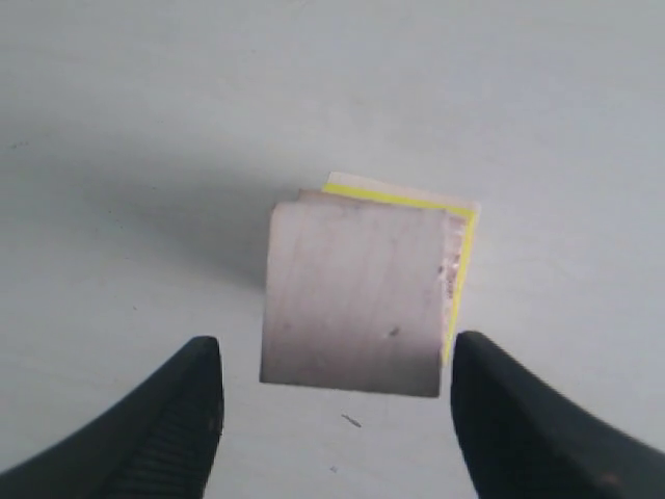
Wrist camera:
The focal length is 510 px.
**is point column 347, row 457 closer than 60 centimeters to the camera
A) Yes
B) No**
A

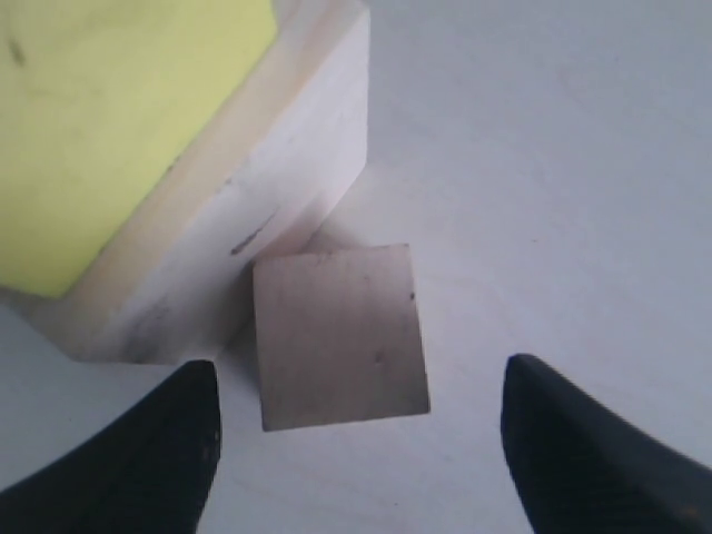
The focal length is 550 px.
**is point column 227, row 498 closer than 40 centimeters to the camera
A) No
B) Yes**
B

